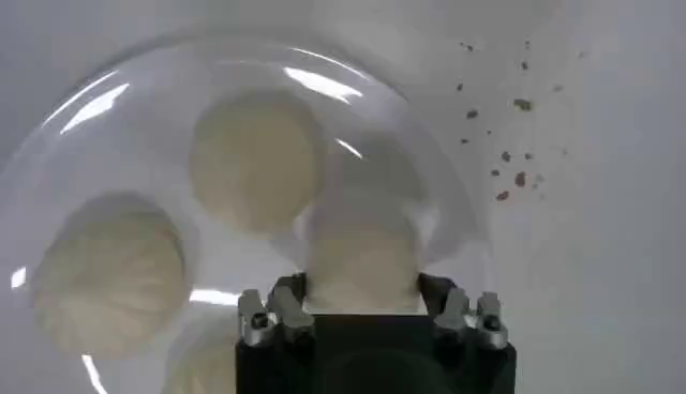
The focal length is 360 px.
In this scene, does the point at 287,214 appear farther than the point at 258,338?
Yes

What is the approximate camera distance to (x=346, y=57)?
0.834 feet

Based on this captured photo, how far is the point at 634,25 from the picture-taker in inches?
10.97

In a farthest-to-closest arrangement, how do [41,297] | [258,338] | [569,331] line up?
[569,331] > [41,297] > [258,338]

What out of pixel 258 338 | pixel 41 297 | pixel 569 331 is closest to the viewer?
pixel 258 338

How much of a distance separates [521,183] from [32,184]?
326 mm

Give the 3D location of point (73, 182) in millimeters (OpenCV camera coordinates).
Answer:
(-172, -13, 221)

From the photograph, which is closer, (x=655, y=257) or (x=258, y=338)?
(x=258, y=338)

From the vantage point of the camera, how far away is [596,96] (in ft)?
0.90

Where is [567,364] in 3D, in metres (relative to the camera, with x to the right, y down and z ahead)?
(0.167, 0.122, 0.266)

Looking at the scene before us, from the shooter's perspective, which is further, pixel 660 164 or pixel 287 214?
pixel 660 164

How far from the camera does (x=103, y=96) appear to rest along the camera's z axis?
223mm

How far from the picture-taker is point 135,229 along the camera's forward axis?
0.749 ft

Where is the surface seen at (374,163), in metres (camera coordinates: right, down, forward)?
(0.019, -0.029, 0.250)

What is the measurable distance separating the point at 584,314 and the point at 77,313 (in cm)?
35.1

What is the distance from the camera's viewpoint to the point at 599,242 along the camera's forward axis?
0.888ft

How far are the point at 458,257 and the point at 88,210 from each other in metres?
0.25

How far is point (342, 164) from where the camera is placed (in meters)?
0.25

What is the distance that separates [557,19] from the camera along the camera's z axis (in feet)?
0.89

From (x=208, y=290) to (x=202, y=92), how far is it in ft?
0.44

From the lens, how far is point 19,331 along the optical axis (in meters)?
0.22

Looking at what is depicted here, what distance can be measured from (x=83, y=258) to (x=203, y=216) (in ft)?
0.24

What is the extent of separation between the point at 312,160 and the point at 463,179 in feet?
0.36
